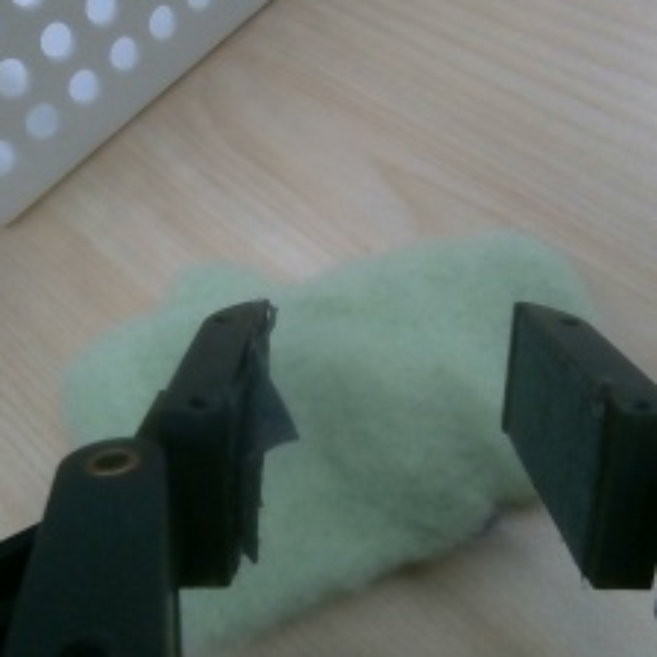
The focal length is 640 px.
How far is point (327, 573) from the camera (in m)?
0.128
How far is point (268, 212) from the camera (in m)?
0.176
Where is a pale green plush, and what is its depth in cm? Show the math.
Position in the image: (371, 426)
Endpoints: (290, 286), (420, 562)
Span in pixels = sqrt((420 - 290)^2 + (562 - 286)^2) = 305 px
Actual span: about 7.1 cm
Depth = focal length * actual span / span in pixels = 640 * 7.1 / 305 = 14.9 cm
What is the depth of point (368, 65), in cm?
19.7
